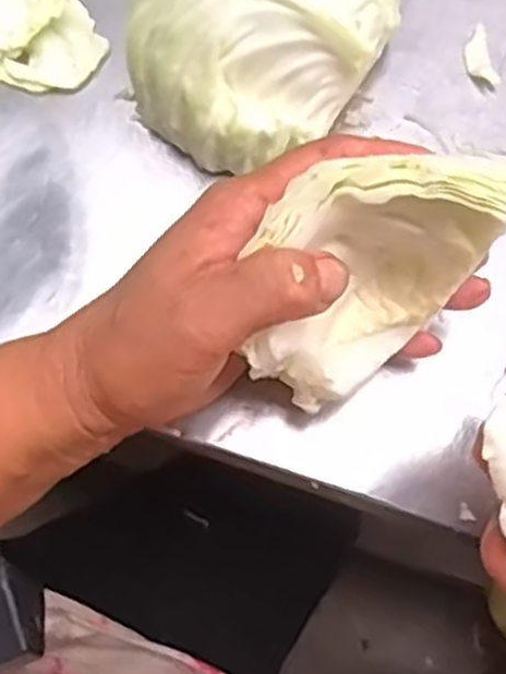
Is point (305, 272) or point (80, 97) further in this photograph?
point (80, 97)

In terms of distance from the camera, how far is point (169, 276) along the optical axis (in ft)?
0.843

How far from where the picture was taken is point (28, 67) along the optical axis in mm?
382

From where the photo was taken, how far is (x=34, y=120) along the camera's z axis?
373 mm

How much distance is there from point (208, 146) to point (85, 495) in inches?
13.31

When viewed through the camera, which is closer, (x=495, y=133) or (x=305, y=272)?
(x=305, y=272)

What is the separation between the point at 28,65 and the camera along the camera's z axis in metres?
0.382

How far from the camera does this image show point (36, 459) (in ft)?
0.950

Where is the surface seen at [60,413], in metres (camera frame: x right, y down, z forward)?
(-0.063, 0.025, 0.276)

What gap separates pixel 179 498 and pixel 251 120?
14.52 inches

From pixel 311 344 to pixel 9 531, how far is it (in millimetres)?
362

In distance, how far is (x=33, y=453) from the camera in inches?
11.09

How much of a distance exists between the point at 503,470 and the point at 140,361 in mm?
108

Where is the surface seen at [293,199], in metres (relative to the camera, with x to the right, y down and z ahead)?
(0.012, -0.043, 0.257)

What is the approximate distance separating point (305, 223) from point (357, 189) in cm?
1.9

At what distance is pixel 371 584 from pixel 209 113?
32.84 inches

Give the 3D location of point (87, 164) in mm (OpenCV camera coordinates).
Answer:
(-74, -77, 366)

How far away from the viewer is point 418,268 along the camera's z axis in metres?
0.292

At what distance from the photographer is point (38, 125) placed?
1.221 feet

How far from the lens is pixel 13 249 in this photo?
1.154 feet
